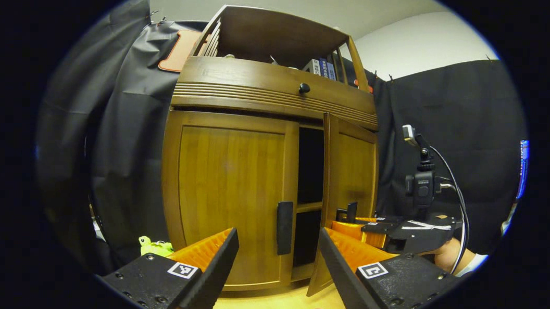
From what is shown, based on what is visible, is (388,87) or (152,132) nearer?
(152,132)

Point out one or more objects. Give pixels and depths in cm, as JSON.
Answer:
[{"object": "green toy", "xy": [155, 246], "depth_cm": 30.9}, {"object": "brown wooden shoe cabinet", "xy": [259, 76], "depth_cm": 32.5}, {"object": "black upright handle", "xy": [284, 228], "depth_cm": 28.8}, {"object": "small black knob", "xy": [303, 89], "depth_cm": 33.6}]

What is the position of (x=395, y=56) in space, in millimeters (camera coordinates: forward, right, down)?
(964, 1095, -1030)

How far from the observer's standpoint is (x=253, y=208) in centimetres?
30.6

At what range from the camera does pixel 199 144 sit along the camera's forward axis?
0.927ft

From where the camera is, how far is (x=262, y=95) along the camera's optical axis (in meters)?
0.323

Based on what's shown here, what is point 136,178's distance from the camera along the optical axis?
47.8cm

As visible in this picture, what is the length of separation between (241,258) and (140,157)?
54.8 cm

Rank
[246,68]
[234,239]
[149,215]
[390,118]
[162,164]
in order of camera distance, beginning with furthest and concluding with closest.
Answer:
[390,118] → [149,215] → [246,68] → [162,164] → [234,239]

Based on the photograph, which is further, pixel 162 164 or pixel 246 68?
pixel 246 68

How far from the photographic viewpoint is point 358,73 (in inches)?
18.97

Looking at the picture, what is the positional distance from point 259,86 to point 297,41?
49.0 centimetres

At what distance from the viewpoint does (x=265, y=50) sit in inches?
25.22

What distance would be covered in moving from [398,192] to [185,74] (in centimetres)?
117.9

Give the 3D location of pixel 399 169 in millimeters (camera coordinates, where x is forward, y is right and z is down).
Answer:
(889, 832, 117)

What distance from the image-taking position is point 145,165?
0.510 metres

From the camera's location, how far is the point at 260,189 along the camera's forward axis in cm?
31.3

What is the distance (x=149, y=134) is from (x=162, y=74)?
0.984 ft
